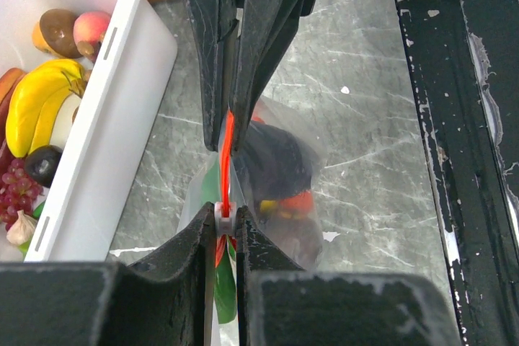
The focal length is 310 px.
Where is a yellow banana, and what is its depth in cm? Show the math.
Pixel: (58, 73)
Edges: (6, 139), (68, 59)
Apparent size = sqrt((68 - 6)^2 + (139 - 59)^2) = 101 px
Real size: about 15.5 cm
Depth = focal length * real size / apparent size = 310 * 15.5 / 101 = 47.6 cm
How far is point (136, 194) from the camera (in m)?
0.456
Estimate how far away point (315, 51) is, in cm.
40.0
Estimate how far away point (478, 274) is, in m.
0.309
